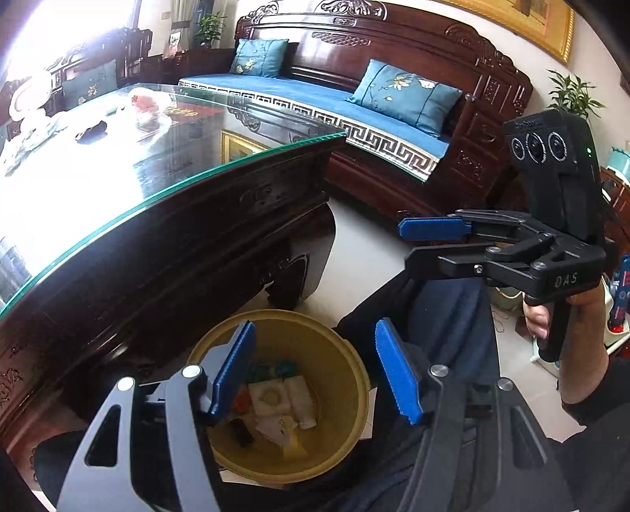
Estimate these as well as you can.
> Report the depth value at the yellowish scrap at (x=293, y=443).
0.43 metres
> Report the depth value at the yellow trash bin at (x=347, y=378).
0.38 metres
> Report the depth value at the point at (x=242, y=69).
1.29 metres
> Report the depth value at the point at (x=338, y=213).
1.06 metres
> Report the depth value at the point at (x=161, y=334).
0.27 metres
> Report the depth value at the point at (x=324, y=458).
0.28 metres
